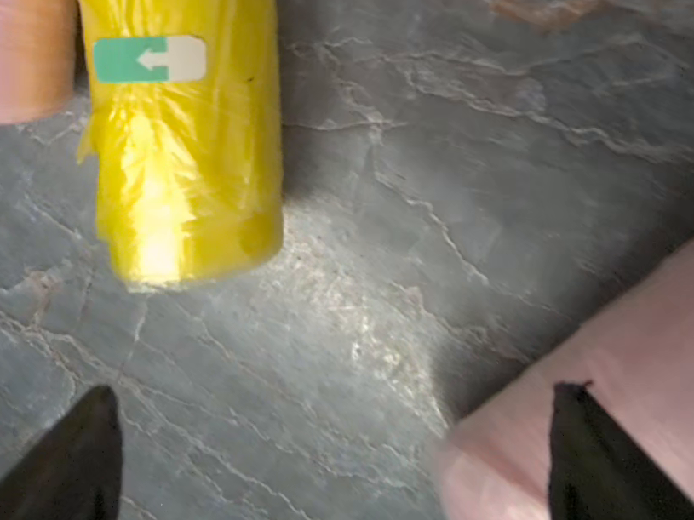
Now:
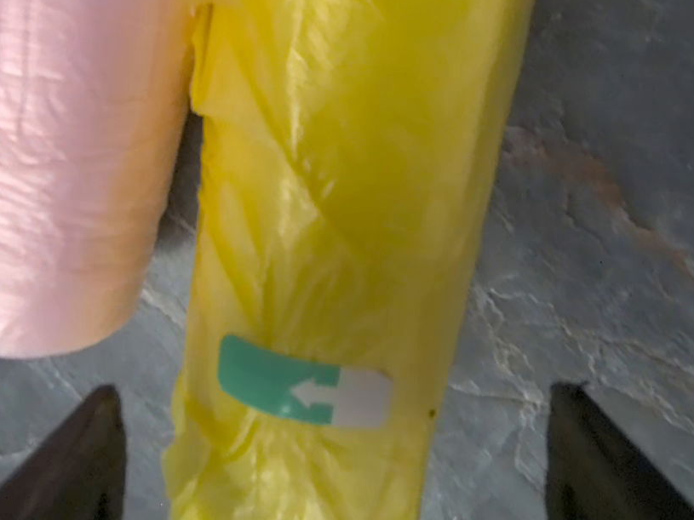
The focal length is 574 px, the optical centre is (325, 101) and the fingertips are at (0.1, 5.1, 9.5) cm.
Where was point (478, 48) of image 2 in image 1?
out of view
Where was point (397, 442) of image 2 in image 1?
[222, 93]
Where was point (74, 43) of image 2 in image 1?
out of view
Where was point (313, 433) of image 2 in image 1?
[159, 88]
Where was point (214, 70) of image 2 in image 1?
out of view
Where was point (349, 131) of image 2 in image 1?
out of view
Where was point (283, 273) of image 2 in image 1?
out of view
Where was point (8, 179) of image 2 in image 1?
out of view
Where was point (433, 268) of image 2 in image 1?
out of view
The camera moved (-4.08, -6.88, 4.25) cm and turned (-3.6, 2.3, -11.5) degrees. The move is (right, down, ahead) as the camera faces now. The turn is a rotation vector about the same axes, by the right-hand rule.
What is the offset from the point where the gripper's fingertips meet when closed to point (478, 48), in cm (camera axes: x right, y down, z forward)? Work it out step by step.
Same point in image 1: out of view, so can't triangulate
Depth by eye: about 8.4 cm
Right of the camera = (x - centre x) * depth / focal length = (478 - 325) * 8.4 / 574 = 2.2 cm
Down from the camera = (y - centre y) * depth / focal length = (48 - 101) * 8.4 / 574 = -0.8 cm
From the fingertips = (right, down, depth) - fingertips = (2.2, -0.8, 8.4) - (0.1, 5.1, 9.5) = (2.1, -5.9, -1.1) cm
Between the fingers? no
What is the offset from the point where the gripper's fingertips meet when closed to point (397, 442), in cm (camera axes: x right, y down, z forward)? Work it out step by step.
Same point in image 1: (222, 93)
Lens distortion: small
With the camera's turn undone = (222, 93) rotated by (3.6, -2.3, 11.5) degrees = (205, 34)
Disparity in y = 34 - 442 = -408 px
Pixels from centre = 34 - 101 = -67 px
Depth = (focal length * move down - pixels from centre * move ahead) / disparity = (574 * (-6.88) - (-67) * 4.25) / (-408) = (-3949.12 - (-284.75)) / (-408) = -3664.37 / (-408) = 9.0 cm
Right of the camera: about 1.1 cm
Down from the camera: about 5.0 cm
From the fingertips = (right, down, depth) - fingertips = (1.1, 5.0, 9.0) - (0.1, 5.1, 9.5) = (1.0, -0.1, -0.5) cm
Between the fingers? yes
